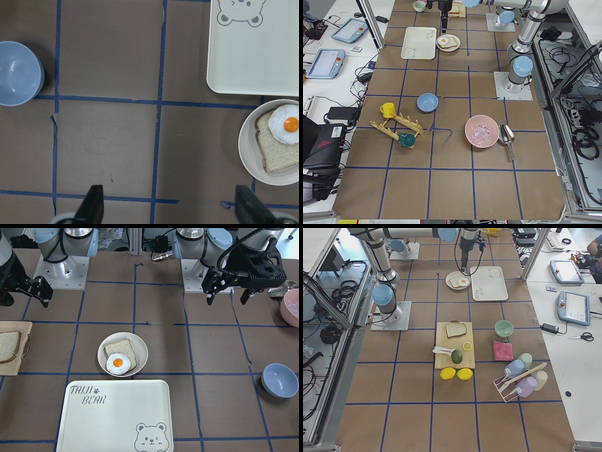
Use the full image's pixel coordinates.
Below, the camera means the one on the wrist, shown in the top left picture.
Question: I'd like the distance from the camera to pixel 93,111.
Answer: 51.0 cm

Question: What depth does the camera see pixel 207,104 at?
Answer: 50.8 cm

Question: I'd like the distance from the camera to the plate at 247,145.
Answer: 50.7 cm

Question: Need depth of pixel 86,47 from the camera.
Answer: 49.9 cm

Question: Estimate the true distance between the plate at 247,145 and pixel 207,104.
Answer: 13.5 cm

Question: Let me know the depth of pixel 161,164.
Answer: 51.8 cm

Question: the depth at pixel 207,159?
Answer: 51.7 cm

